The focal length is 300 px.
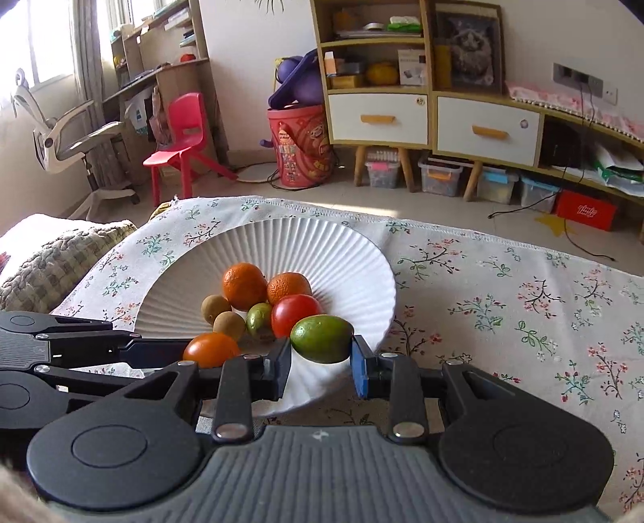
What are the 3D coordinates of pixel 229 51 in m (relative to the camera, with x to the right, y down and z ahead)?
(-0.464, -1.149, 1.184)

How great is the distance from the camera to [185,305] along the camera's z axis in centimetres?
24.4

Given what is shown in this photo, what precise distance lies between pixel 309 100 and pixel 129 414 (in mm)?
1203

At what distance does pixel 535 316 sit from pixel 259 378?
247mm

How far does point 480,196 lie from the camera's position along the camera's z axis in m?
0.992

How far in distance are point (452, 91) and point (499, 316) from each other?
2.892ft

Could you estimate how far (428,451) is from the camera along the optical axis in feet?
0.161

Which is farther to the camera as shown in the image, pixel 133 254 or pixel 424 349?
pixel 133 254

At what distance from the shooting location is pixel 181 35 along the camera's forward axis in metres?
1.245

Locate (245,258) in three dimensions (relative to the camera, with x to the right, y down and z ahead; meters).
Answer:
(-0.072, -0.015, 0.285)

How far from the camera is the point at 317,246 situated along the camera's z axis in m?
0.274

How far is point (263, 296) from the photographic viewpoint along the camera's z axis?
0.237 meters

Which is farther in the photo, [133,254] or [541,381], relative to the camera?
[133,254]

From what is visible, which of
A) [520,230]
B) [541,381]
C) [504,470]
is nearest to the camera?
[504,470]

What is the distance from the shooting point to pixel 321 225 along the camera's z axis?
283 mm

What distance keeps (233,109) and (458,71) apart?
114.9 cm

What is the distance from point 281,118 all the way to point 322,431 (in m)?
1.207

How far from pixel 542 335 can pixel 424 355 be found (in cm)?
11.3

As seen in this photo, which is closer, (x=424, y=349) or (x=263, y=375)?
(x=263, y=375)

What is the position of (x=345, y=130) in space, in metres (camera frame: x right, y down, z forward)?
(0.095, -0.523, 1.004)

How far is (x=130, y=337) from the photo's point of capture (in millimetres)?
148

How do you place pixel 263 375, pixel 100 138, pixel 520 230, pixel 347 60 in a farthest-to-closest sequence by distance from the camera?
pixel 100 138
pixel 347 60
pixel 520 230
pixel 263 375

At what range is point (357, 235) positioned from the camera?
257 mm
